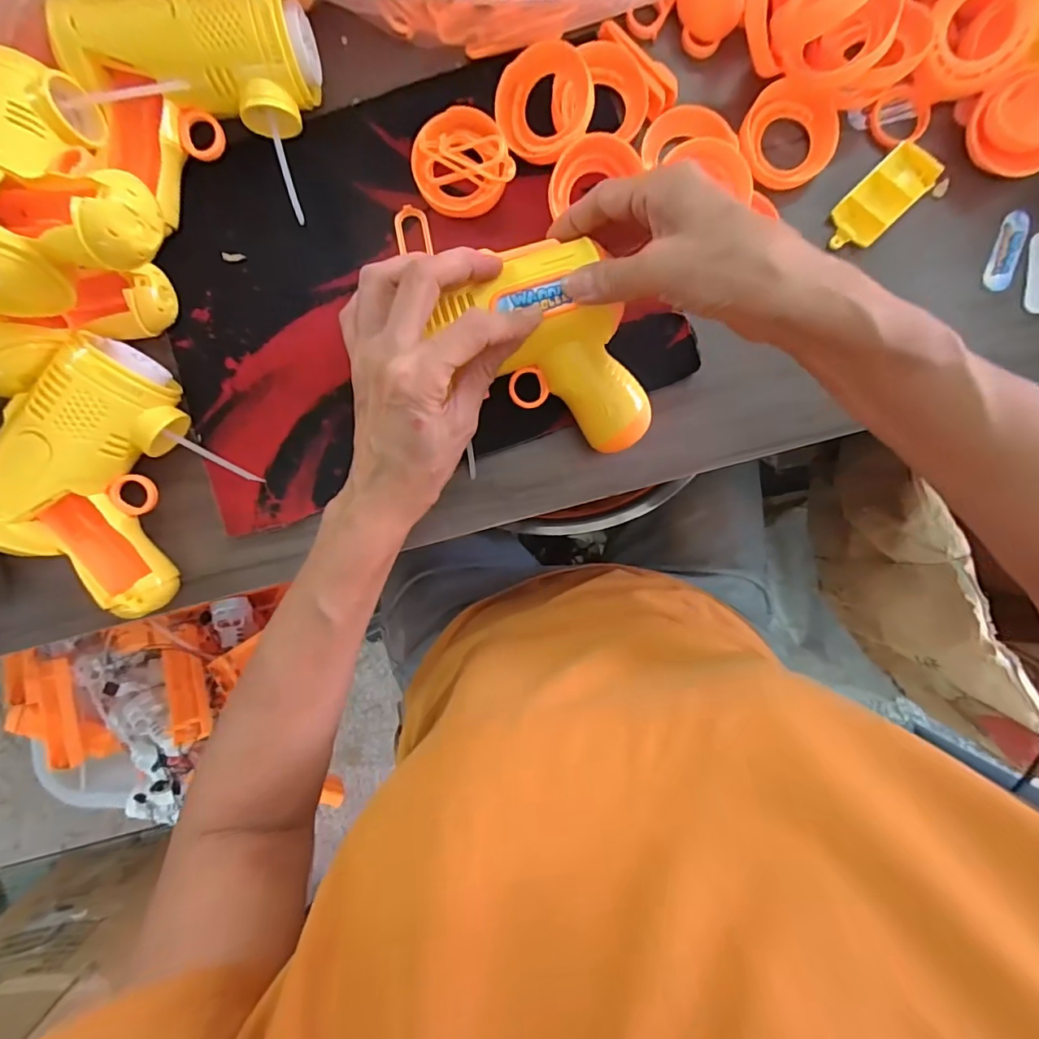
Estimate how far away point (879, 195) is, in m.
0.311
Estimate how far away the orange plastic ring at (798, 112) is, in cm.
31.6
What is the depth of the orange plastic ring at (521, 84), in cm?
30.5
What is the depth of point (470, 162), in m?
0.300
